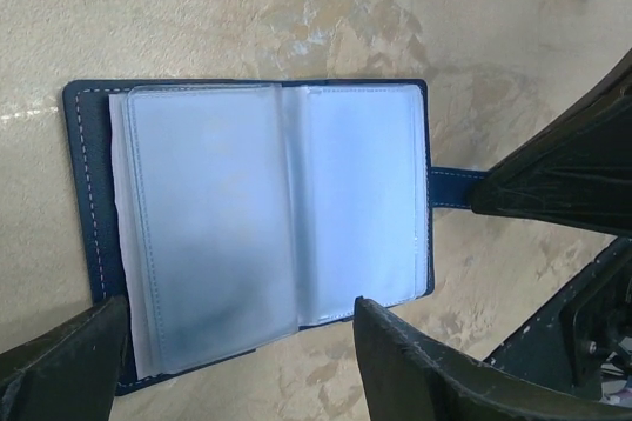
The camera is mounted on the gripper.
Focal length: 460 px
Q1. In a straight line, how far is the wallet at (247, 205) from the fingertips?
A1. 0.039 meters

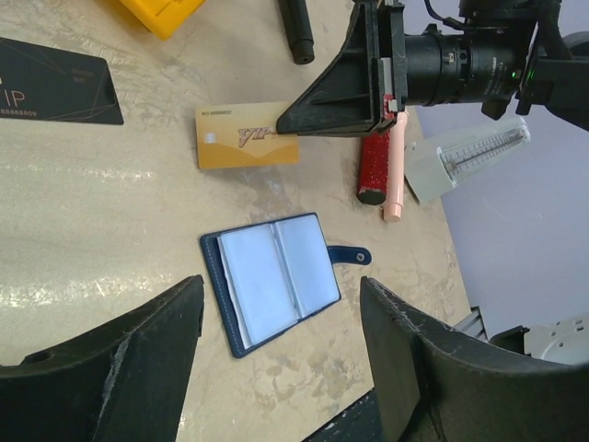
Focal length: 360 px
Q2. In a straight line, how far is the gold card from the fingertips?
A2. 0.192 meters

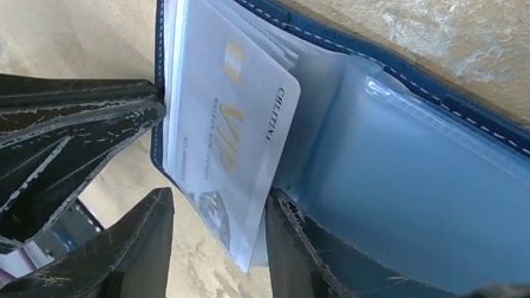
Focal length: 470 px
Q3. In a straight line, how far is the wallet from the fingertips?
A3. 0.066 meters

